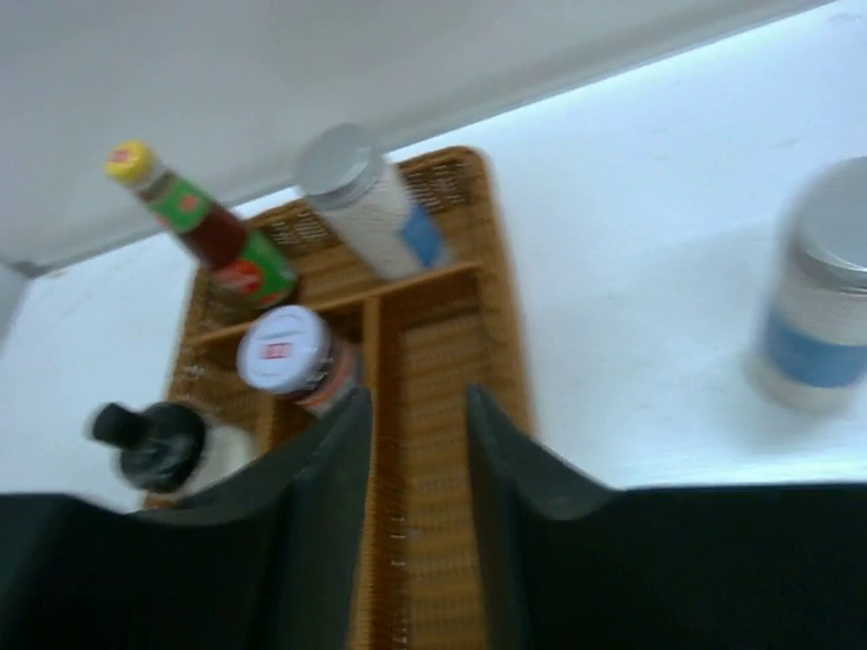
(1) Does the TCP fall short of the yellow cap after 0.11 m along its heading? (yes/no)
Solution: Yes
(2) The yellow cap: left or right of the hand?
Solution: Left
